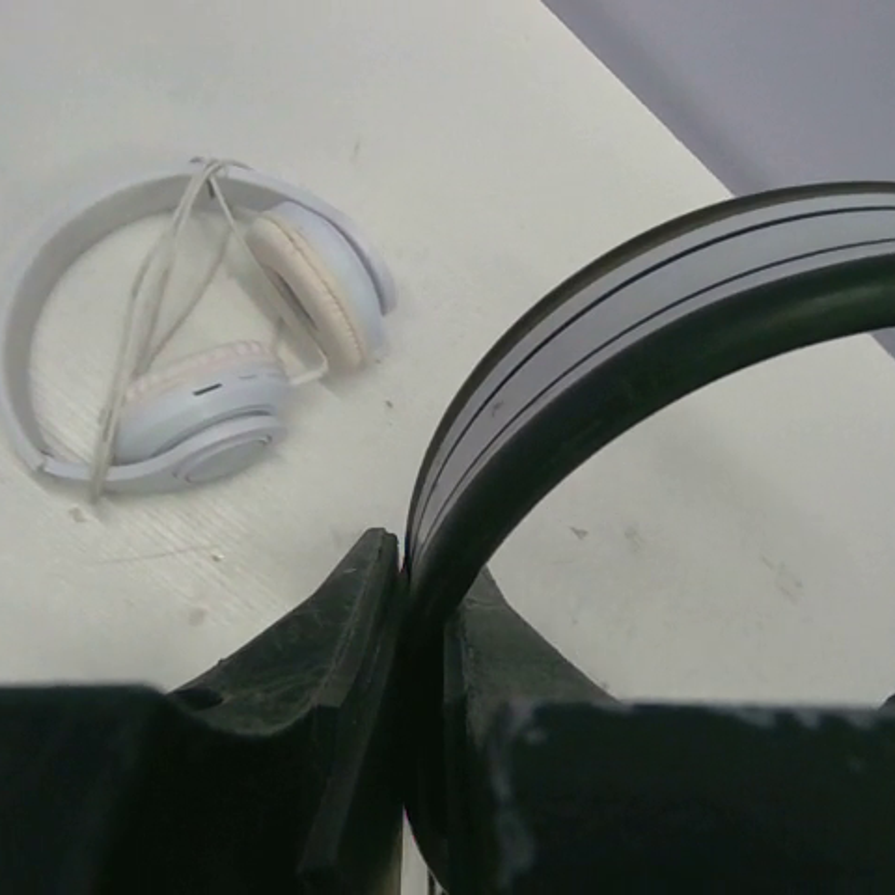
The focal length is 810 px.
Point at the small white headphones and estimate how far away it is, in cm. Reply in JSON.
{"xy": [202, 424], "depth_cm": 36.6}
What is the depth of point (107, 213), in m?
0.420
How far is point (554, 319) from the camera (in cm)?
11.3
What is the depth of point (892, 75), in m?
0.471
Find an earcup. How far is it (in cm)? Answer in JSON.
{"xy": [306, 252], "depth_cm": 39.3}
